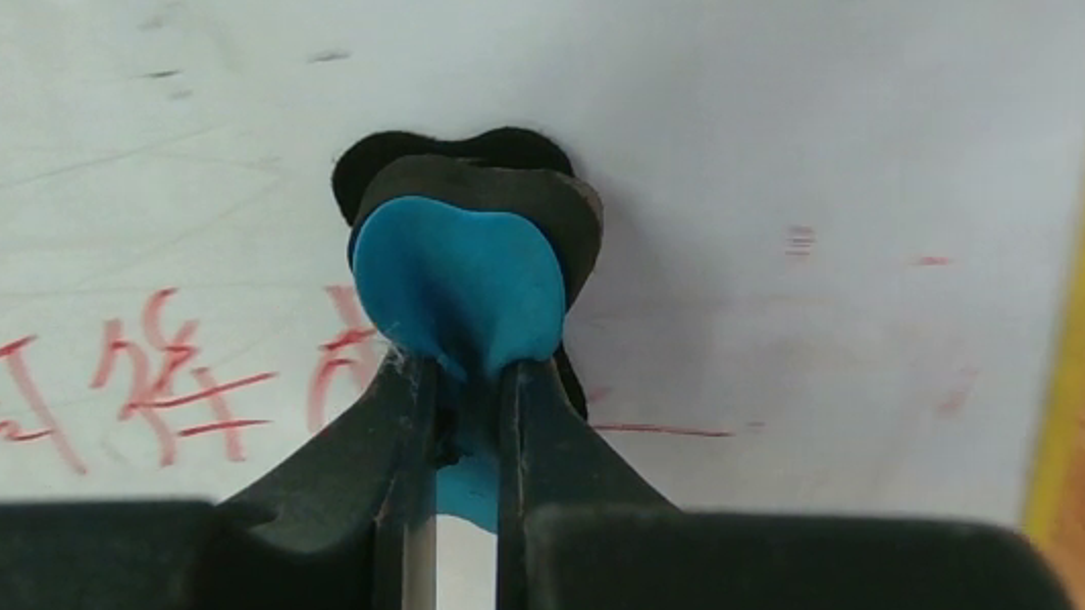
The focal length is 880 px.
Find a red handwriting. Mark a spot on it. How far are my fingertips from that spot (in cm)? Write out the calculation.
Where the fingertips would meet: pixel (481, 351), depth: about 14.9 cm
Red handwriting: pixel (153, 398), depth: about 17.0 cm
Ahead = object depth - fingertip depth = 17.0 - 14.9 = 2.1 cm
Right of the fingertips: about -6.5 cm
Down from the fingertips: about 1.2 cm
Straight-line distance = sqrt(ahead^2 + right^2 + down^2) = sqrt(2.1^2 + (-6.5)^2 + 1.2^2) = 6.9 cm
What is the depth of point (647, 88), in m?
0.13
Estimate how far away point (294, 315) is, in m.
0.16
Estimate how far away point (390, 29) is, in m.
0.13
